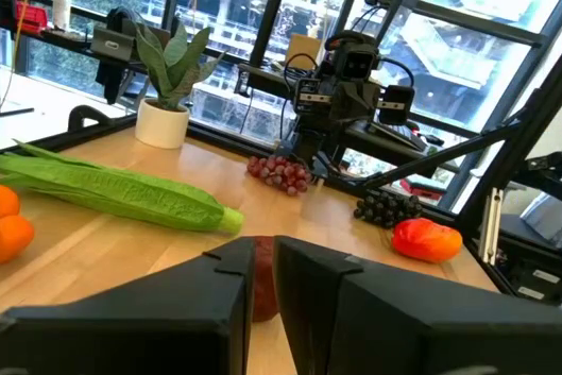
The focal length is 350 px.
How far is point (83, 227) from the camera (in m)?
0.37
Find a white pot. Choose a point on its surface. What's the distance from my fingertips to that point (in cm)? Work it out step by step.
Where the fingertips would meet: pixel (264, 255), depth ≈ 11.0 cm
White pot: pixel (162, 123), depth ≈ 64.1 cm
Ahead = object depth - fingertip depth = 64.1 - 11.0 = 53.1 cm
Right of the fingertips ≈ -14.1 cm
Down from the fingertips ≈ -15.2 cm
Distance = sqrt(ahead^2 + right^2 + down^2) = sqrt(53.1^2 + (-14.1)^2 + (-15.2)^2) = 57.0 cm
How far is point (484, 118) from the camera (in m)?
3.45
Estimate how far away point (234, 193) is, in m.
0.56
